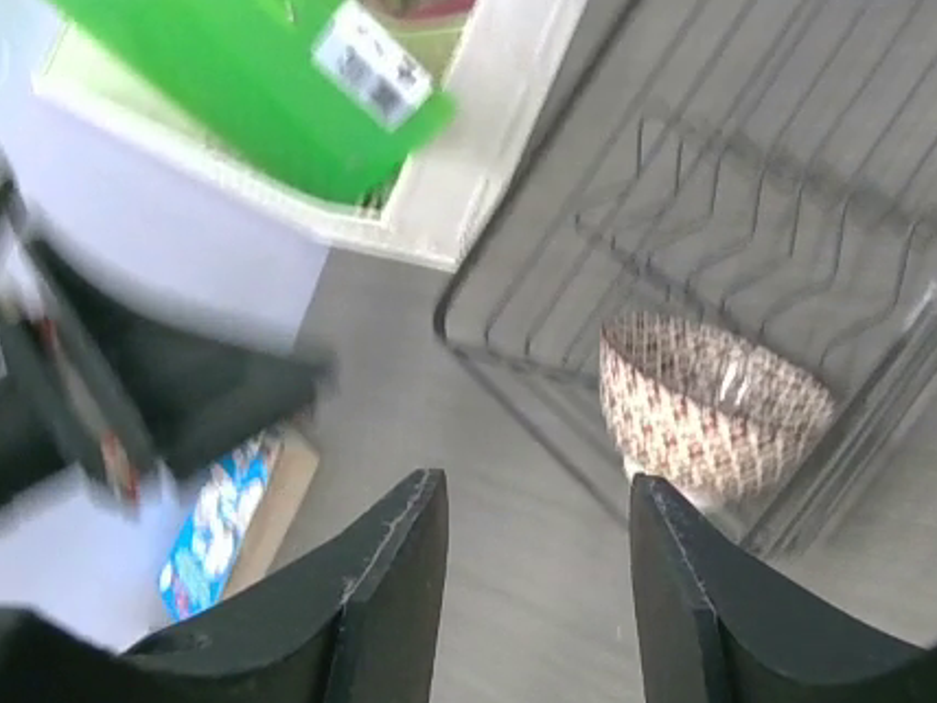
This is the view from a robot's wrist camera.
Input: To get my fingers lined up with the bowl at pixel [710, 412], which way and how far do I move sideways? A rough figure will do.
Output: 66 millimeters to the right
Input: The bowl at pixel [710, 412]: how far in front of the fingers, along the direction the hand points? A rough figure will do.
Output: 132 millimeters
